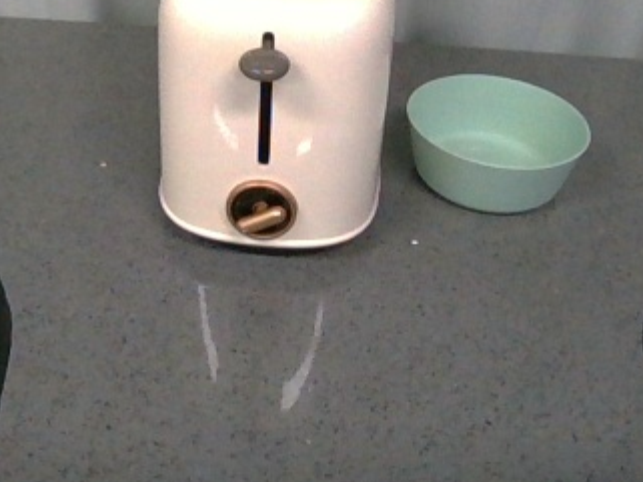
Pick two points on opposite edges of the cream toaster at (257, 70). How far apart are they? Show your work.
Actual size: about 12.2 cm
Edge pixels: (159, 70), (389, 70)
Size in pixels = 389 - 159 = 230 px
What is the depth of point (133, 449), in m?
0.36
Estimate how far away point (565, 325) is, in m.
0.43
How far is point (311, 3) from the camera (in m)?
0.40
